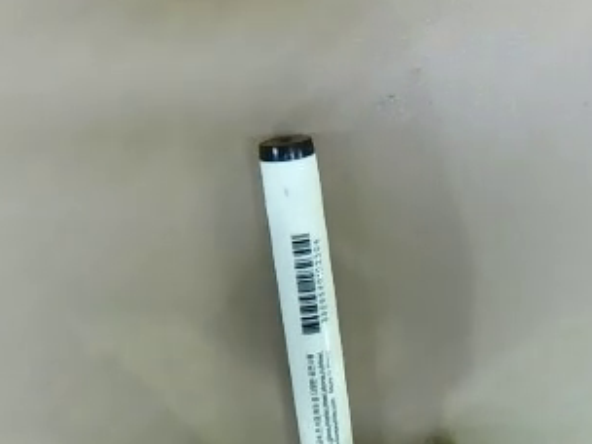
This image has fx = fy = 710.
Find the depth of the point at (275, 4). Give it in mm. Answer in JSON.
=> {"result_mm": 120}
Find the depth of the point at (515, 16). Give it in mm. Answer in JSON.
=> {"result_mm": 121}
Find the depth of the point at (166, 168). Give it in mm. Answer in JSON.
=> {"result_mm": 128}
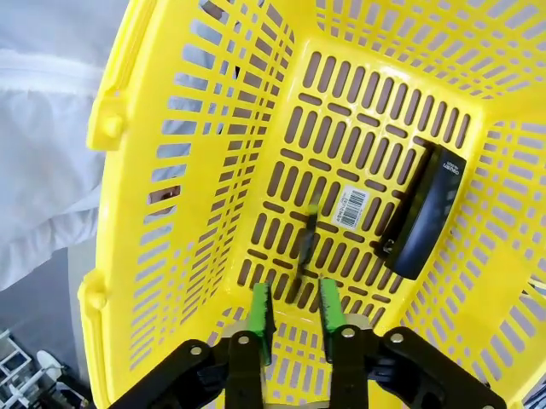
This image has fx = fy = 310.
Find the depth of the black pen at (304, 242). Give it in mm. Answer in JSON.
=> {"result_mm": 295}
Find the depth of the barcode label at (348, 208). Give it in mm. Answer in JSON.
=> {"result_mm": 283}
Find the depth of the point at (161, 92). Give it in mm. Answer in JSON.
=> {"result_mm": 119}
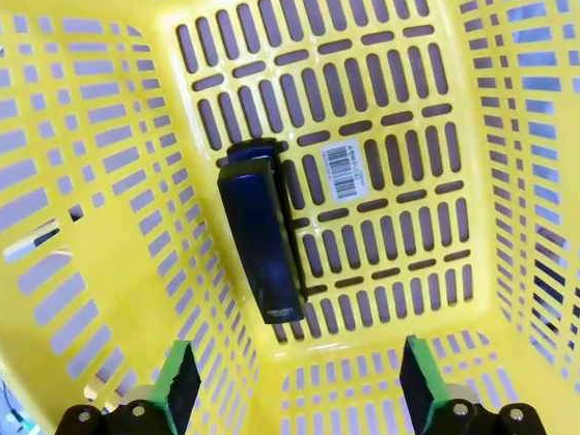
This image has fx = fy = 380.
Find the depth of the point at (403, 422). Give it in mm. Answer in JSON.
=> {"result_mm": 212}
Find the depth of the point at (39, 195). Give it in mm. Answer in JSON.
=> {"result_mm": 116}
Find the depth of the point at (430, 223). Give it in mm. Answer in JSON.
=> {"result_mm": 254}
